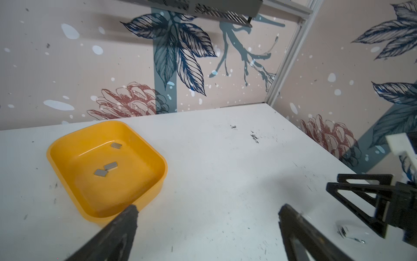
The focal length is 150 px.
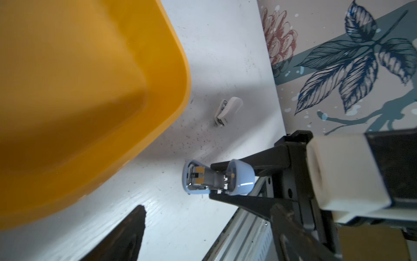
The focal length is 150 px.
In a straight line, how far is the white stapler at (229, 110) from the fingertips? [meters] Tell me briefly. 0.186 m.
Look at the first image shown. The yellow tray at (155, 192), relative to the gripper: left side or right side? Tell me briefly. Left, I think.
